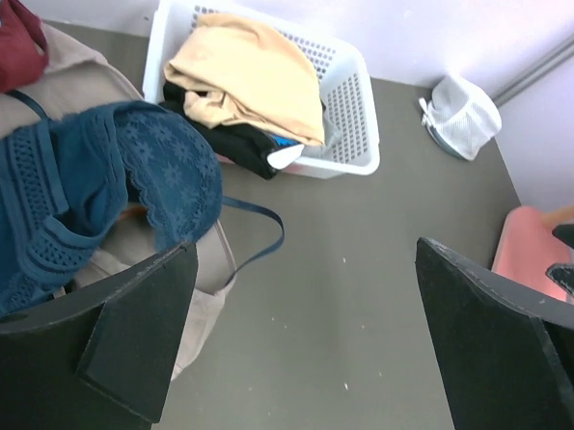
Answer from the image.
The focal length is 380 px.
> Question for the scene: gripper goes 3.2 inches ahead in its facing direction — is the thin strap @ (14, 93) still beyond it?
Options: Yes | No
Yes
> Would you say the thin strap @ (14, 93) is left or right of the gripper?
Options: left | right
left
